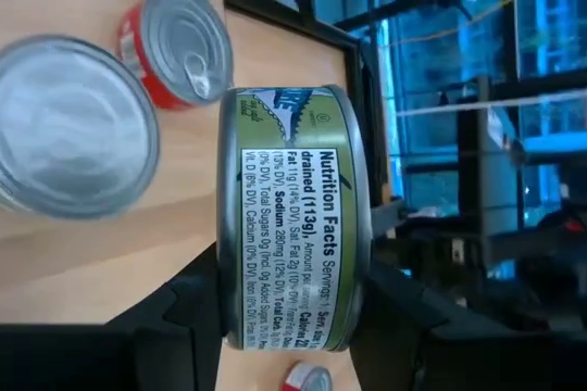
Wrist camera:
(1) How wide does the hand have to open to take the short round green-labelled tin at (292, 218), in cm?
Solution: 3.2 cm
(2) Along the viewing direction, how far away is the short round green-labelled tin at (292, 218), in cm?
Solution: 7.1 cm
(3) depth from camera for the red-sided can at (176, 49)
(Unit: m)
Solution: 0.239 m
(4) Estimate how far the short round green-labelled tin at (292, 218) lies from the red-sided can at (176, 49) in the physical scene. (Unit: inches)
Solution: 8.1 in
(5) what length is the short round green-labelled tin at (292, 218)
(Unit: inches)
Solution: 2.5 in
